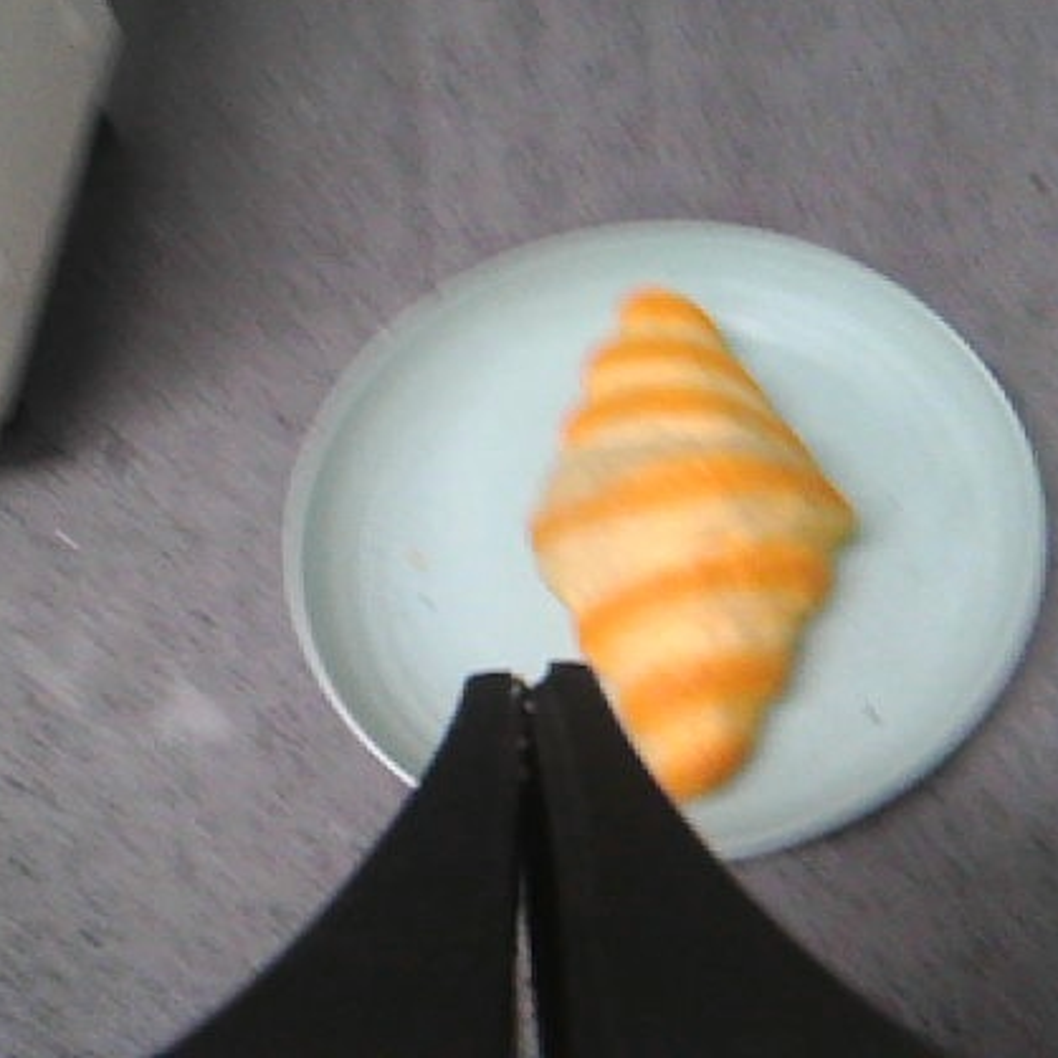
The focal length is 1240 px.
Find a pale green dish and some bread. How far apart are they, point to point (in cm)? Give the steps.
Pale green dish: at (418, 591), depth ≈ 35.9 cm
Bread: at (694, 525), depth ≈ 30.7 cm
Gap across the image ≈ 7.8 cm
Depth gap = 35.9 - 30.7 = 5.2 cm
Distance = √(gap across the image² + depth gap²) = √(7.8² + 5.2²) = 9.4 cm
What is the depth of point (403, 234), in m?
0.448
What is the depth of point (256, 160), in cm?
48.2
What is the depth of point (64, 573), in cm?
38.3
